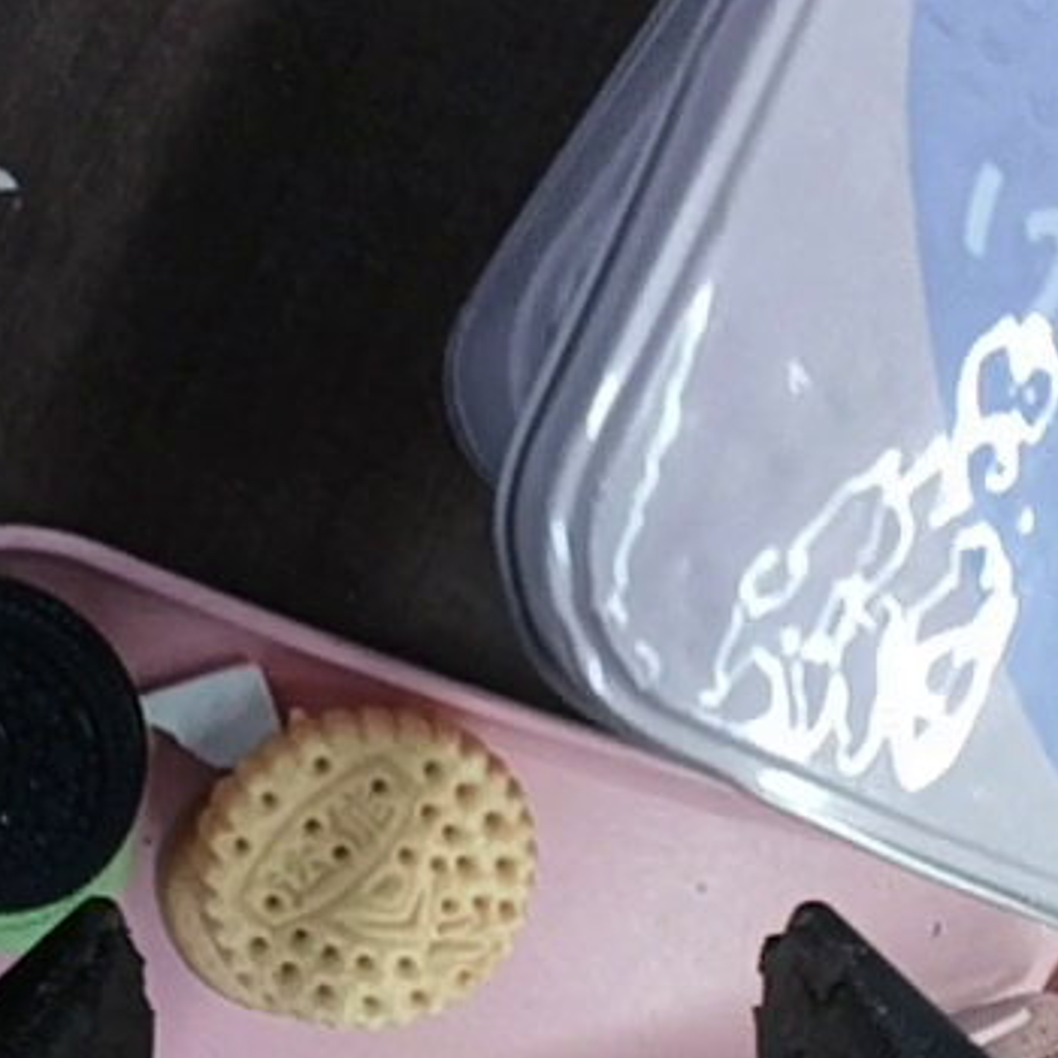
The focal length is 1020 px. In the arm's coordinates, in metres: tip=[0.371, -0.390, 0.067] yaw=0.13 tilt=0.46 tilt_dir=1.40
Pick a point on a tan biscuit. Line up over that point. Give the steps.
Tan biscuit: at (352, 869)
Where the gripper would land: (414, 832)
Offset right in the picture ≈ -0.009 m
Offset up in the picture ≈ -0.004 m
Picture right, in the arm's axes = (cos(yaw), sin(yaw)) = (cos(0.13), sin(0.13)) = (0.992, 0.130)
Picture up, in the arm's axes = (-sin(yaw), cos(yaw)) = (-0.130, 0.992)
Move = offset right · picture right + offset up · picture up = -0.009 · (0.992, 0.130) + (-0.004) · (-0.130, 0.992) = (-0.008, -0.005) m
New position = tip + move = (0.371, -0.390) + (-0.008, -0.005) = (0.363, -0.395) m
Distance to move = √((-0.008)² + (-0.005)²) = 0.009 m
Already lined up (within 0.02 m)? 0.009 < 0.02, so yes
